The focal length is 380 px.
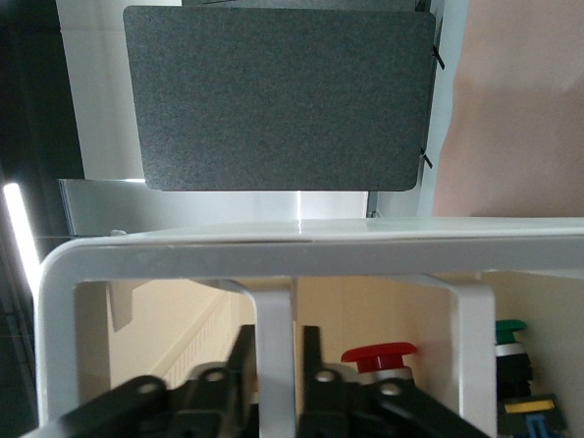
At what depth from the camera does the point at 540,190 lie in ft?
1.065

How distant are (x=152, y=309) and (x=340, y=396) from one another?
107 millimetres

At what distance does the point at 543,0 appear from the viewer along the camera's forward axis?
32.4 cm

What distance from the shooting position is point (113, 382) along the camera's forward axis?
0.439 feet

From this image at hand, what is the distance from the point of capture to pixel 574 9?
28.7 centimetres

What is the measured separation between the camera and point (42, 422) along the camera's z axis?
0.115 meters

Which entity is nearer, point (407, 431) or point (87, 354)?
point (407, 431)

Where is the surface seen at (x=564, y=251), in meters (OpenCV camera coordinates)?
(0.085, 0.010, 0.115)

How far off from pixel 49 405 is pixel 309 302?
0.169 meters

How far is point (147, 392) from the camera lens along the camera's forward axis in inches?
4.28

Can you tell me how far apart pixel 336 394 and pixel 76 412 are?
6.9 cm

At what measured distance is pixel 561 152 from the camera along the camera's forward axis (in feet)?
0.982

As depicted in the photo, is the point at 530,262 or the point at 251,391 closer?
the point at 530,262

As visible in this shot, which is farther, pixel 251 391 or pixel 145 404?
pixel 251 391

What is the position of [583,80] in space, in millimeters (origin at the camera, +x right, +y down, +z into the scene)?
(219, -105, 278)

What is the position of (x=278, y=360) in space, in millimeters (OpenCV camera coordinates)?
(-4, 45, 122)

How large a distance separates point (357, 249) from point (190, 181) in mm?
2658

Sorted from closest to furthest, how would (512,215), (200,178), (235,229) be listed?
(235,229), (512,215), (200,178)

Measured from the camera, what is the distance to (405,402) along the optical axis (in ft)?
0.339

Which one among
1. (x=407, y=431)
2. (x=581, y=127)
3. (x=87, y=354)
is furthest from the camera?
(x=581, y=127)

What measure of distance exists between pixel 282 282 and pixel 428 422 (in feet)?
0.184

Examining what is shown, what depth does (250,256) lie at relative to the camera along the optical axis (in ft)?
0.379

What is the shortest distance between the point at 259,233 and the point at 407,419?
67mm
